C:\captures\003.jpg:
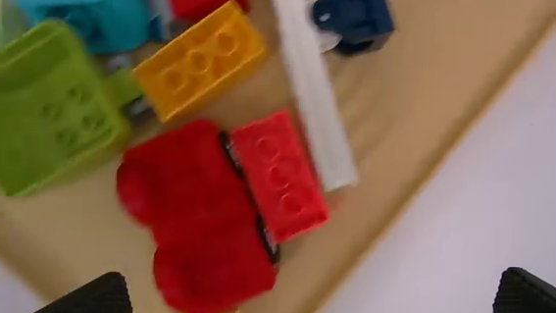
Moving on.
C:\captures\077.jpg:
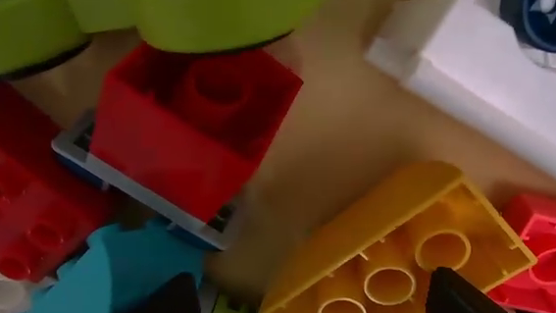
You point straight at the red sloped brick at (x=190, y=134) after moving 24 mm left and 43 mm up.
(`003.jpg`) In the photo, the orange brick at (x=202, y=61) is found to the left of the gripper.
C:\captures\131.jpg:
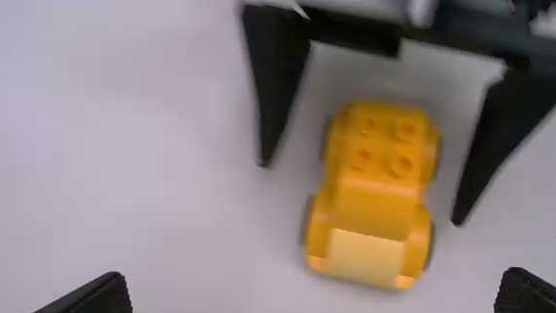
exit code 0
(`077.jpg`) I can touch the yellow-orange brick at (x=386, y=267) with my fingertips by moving 18 mm right, 7 mm up and 1 mm forward.
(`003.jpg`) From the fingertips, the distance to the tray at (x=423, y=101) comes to 146 mm.
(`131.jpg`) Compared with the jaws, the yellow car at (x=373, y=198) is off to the right.
